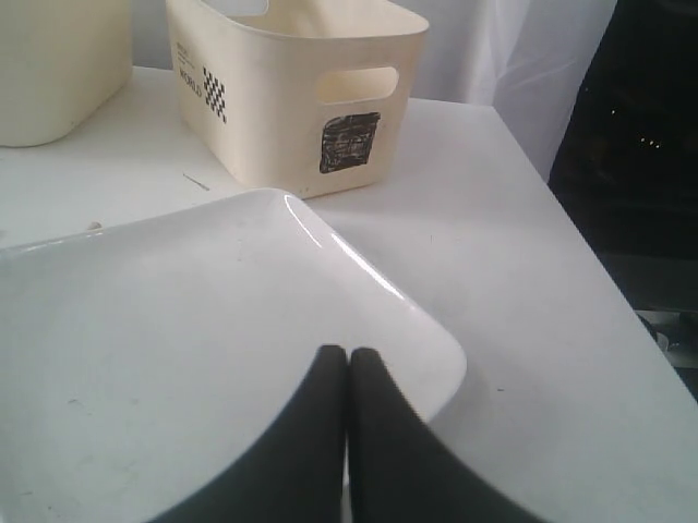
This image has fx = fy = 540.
1. What's the z-distance of point [313, 229] from the camera?
A. 435mm
B. 267mm
A
2. Of the two, point [284, 244] and point [46, 132], which is closest to the camera?
A. point [284, 244]
B. point [46, 132]
A
3. which is deeper point [422, 488] or point [658, 388]
A. point [422, 488]
B. point [658, 388]
B
4. Next, the distance between point [46, 132] and point [658, 388].
A. 335mm
B. 546mm
C. 206mm
D. 888mm
B
